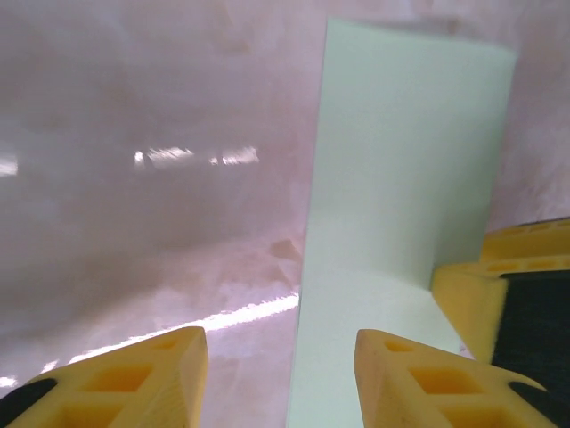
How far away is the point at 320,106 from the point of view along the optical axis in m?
0.126

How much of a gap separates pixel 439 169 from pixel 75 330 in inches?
6.27

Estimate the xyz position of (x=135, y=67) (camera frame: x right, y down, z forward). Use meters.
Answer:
(-0.039, -0.041, 0.096)

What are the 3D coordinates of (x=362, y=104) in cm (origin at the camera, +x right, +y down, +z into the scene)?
(3.2, -4.3, 13.5)

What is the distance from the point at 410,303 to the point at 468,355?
0.074 metres

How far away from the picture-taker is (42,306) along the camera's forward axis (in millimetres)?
97

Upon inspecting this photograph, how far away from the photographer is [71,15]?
0.283 ft

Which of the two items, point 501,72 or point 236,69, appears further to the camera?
point 501,72

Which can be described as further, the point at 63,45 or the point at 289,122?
the point at 289,122

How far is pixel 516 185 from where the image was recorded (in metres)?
0.200

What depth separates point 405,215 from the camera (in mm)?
160

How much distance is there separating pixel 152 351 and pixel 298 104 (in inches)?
3.52

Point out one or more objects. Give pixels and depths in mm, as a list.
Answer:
- paper [401,178]: 154 mm

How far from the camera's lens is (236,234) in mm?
121

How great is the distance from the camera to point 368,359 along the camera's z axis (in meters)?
0.082

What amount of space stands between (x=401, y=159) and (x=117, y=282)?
0.120 metres

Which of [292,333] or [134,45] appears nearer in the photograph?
[134,45]

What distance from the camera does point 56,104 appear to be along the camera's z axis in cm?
8.9
